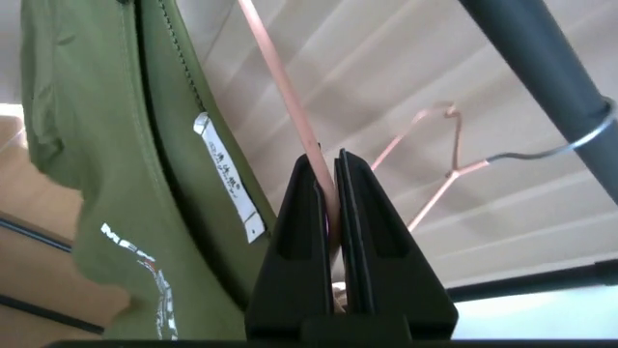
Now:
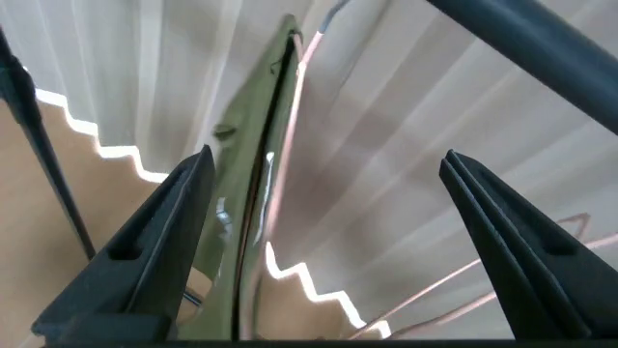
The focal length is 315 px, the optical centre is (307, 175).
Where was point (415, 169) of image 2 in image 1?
[310, 103]
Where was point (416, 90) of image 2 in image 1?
[313, 15]
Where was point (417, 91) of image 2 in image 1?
[314, 16]
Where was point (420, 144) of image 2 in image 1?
[315, 76]
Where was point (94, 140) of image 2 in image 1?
out of view
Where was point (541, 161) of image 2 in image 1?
[421, 99]
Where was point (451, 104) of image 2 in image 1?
[347, 35]
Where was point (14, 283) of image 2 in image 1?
out of view
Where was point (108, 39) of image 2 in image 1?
out of view
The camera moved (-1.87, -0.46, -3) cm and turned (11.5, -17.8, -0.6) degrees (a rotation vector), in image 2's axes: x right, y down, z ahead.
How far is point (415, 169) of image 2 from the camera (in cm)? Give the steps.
Match in image 1: (310, 103)
Lens distortion: small
Corrected for the turn = (310, 103) rotated by (-11.5, 17.8, 0.6) degrees = (411, 166)
Disparity in x = 411 - 415 = -4 px, too small to triangulate
Depth by eye ~ 67.4 cm
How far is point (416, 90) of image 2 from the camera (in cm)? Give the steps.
Match in image 1: (313, 15)
Lens distortion: small
Corrected for the turn = (313, 15) rotated by (-11.5, 17.8, 0.6) degrees = (412, 83)
Disparity in y = 83 - 90 = -7 px, too small to triangulate
Depth by eye ~ 53.9 cm
